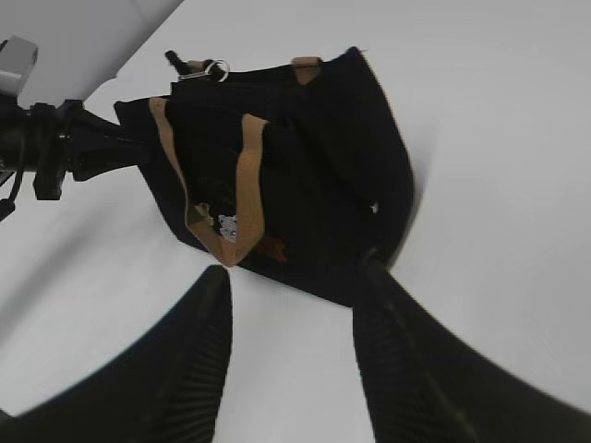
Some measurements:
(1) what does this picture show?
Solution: A black bag with tan straps lying on a light surface, with dark gripper fingers in the foreground and another dark gripper at the left.
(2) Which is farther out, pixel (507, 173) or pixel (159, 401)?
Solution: pixel (507, 173)
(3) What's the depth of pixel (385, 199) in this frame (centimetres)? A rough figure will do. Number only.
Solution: 42
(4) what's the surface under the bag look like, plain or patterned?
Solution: Plain, pale grey-white
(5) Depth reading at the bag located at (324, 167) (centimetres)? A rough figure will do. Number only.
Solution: 38
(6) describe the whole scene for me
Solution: A black fabric bag with tan straps lies slumped on a plain, pale surface. Two dark gripper fingers reach in from the bottom of the view. At the left edge, part of another dark mechanical gripper is next to the bag.
